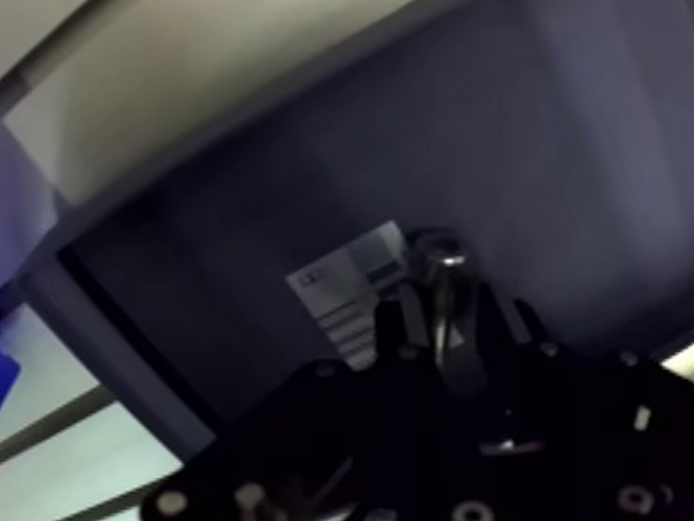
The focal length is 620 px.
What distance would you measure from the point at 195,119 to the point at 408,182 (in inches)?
2.39

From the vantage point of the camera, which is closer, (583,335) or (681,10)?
(681,10)

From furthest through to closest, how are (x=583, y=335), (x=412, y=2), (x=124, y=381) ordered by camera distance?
(x=583, y=335) > (x=124, y=381) > (x=412, y=2)

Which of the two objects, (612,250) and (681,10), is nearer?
(681,10)

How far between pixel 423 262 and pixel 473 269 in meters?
0.016

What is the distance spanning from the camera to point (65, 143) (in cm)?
16.3

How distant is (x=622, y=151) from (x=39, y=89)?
0.168m

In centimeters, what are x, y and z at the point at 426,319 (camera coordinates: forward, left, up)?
(17.3, -2.2, -1.7)

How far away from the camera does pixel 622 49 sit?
15.0cm

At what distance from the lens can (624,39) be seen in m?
0.149

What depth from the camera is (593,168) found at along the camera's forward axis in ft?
0.548

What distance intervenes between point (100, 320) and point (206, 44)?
8.0 cm

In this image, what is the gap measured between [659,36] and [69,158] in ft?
0.563

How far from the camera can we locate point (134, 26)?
0.148 m

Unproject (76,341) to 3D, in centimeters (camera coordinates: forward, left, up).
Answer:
(15.9, 7.5, -2.3)

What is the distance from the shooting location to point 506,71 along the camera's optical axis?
153 millimetres

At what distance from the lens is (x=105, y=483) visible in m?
0.233

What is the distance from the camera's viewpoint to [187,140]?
0.517 feet

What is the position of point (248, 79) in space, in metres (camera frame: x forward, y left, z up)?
(0.157, 0.026, 0.048)

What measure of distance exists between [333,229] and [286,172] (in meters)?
0.021

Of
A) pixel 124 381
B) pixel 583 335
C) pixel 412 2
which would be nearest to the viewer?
pixel 412 2

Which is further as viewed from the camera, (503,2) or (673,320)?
(673,320)

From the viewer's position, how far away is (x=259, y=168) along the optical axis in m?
0.164
